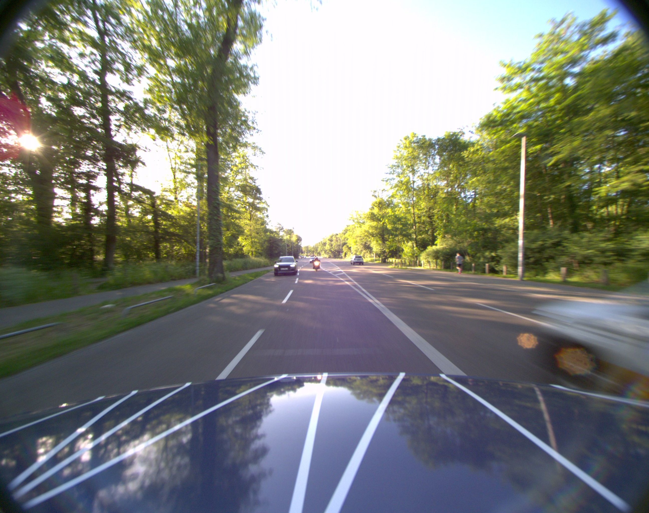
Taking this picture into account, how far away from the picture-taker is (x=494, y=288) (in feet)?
36.4

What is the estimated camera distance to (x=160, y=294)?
374 inches

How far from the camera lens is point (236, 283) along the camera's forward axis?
13646 millimetres

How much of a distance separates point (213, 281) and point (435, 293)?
10.7 metres

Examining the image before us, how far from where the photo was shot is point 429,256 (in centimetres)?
2828

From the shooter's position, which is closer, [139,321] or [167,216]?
[139,321]

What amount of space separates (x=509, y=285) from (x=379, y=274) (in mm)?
9050

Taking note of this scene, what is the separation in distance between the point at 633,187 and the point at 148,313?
21011mm

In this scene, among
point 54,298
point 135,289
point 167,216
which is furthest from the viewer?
point 167,216

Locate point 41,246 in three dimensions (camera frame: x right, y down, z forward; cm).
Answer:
(-1543, -67, 1238)

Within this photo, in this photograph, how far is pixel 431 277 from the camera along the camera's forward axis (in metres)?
16.9

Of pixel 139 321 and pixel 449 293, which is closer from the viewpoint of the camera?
pixel 139 321

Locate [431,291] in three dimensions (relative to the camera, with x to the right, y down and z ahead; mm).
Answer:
(4828, 1494, 10453)

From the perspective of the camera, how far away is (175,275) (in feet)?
47.0

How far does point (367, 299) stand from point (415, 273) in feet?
40.5

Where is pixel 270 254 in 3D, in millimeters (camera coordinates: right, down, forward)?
(-11054, -928, 45661)

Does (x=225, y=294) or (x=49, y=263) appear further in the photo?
(x=49, y=263)

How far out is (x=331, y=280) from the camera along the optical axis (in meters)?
15.9

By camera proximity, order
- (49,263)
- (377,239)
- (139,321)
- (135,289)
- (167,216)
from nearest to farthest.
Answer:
1. (139,321)
2. (135,289)
3. (49,263)
4. (167,216)
5. (377,239)

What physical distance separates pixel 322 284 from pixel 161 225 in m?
16.1

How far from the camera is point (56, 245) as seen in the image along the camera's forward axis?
13.4m

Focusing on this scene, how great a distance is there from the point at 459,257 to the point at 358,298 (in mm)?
14031

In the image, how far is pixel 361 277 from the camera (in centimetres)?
1713
